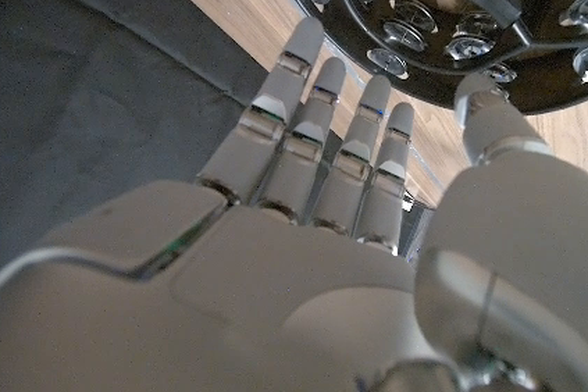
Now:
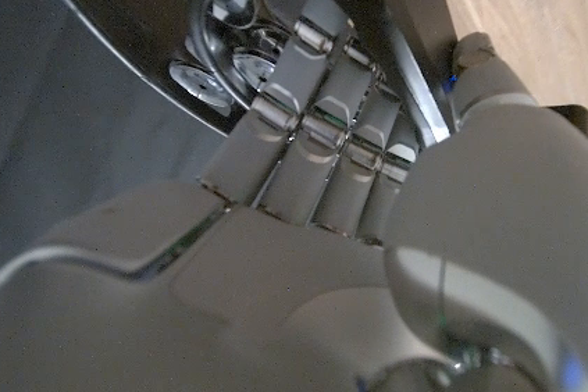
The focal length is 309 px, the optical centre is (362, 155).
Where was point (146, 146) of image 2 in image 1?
[45, 226]
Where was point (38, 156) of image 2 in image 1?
out of view
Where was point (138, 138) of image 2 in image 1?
[33, 218]
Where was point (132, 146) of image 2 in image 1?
[26, 229]
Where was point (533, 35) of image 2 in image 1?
hidden
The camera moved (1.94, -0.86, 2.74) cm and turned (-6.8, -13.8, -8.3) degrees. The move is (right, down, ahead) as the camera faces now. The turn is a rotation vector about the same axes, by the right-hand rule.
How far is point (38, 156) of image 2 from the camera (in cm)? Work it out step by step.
In image 1: out of view, so can't triangulate
Depth ≈ 44.0 cm
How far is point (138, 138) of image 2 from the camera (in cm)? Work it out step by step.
In image 1: (33, 218)
Lens distortion: small
Corrected for the turn = (33, 218) rotated by (6.8, 13.8, 8.3) degrees = (161, 138)
Shift in x = 161 - 138 = 23 px
Pixels from centre = 161 - 362 = -201 px
Depth = (focal length · move right - pixels from centre · move ahead) / shift = (309 · 1.94 - (-201) · 2.74) / 23 = (599.46 - (-550.74)) / 23 = 1150.2 / 23 = 50.0 cm
